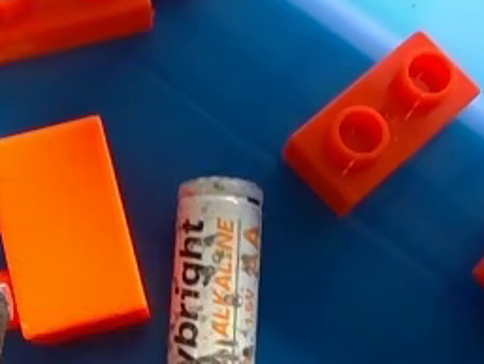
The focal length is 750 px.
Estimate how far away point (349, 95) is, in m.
0.128
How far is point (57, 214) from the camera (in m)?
0.119
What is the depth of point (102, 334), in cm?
12.7
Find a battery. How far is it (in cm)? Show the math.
Location: (217, 232)
Edges: (170, 335), (254, 339)
Size in pixels = sqrt((254 - 170)**2 + (339 - 335)**2) = 84 px
True size ~ 1.3 cm
Distance = focal length * true size / size in pixels = 750 * 1.3 / 84 = 11.6 cm
